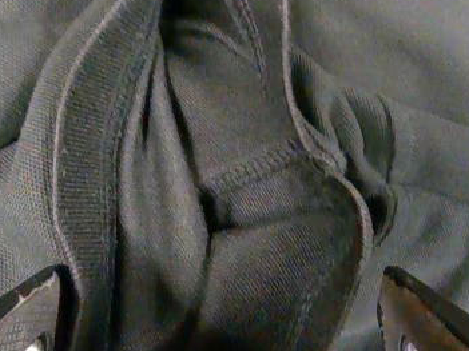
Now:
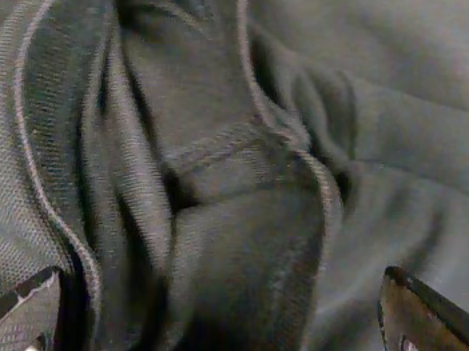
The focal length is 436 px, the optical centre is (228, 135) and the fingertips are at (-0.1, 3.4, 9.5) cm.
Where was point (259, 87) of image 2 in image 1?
[300, 111]
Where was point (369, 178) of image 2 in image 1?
[405, 202]
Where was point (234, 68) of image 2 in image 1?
[275, 92]
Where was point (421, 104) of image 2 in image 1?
[458, 129]
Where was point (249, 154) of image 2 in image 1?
[286, 175]
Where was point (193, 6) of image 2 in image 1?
[236, 30]
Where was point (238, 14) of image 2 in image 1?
[282, 40]
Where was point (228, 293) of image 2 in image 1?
[257, 315]
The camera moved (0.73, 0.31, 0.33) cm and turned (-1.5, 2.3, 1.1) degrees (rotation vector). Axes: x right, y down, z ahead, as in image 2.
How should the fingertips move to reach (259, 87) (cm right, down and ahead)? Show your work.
Same point in image 1: (300, 111)
Lens distortion: small
With the camera's turn undone = (300, 111) rotated by (1.5, -2.3, -1.1) degrees = (282, 98)
Disparity in x = 282 - 259 = 23 px
Pixels from centre = 282 - 228 = 54 px
Depth = (focal length · move right - pixels from centre · move ahead) / disparity = (436 · 0.73 - 54 · 0.33) / 23 = (318.28 - 17.82) / 23 = 300.46 / 23 = 13.1 cm
Right of the camera = (x - centre x) · depth / focal length = (259 - 228) · 13.1 / 436 = 0.9 cm
Down from the camera = (y - centre y) · depth / focal length = (87 - 135) · 13.1 / 436 = -1.4 cm
Offset = (right, down, depth) - fingertips = (0.9, -1.4, 13.1) - (-0.1, 3.4, 9.5) = (1.0, -4.8, 3.6) cm
Would the fingertips close on that exact spot? no
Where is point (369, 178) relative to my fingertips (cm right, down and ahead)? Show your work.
Same point in image 1: (405, 202)
Lens distortion: small, but the parallax is too slight for a reliable depth
Estimated depth ≈ 14.9 cm
Right of the camera = (x - centre x) · depth / focal length = (369 - 228) · 14.9 / 436 = 4.8 cm
Down from the camera = (y - centre y) · depth / focal length = (178 - 135) · 14.9 / 436 = 1.5 cm
Offset = (right, down, depth) - fingertips = (4.8, 1.5, 14.9) - (-0.1, 3.4, 9.5) = (4.9, -1.9, 5.4) cm
Would the fingertips close on that exact spot? no
